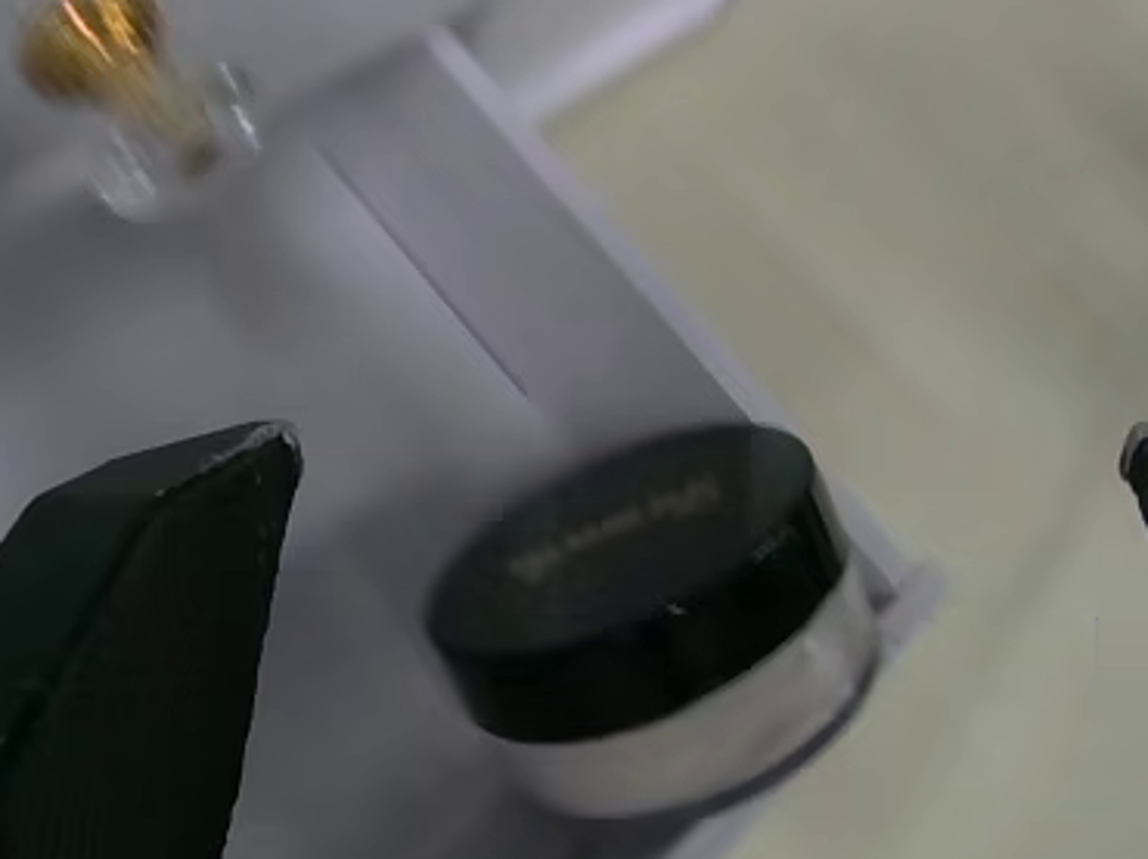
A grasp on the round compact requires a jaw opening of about 51 mm.
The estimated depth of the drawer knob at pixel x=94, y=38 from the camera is 127 mm.
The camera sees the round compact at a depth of 140 mm.
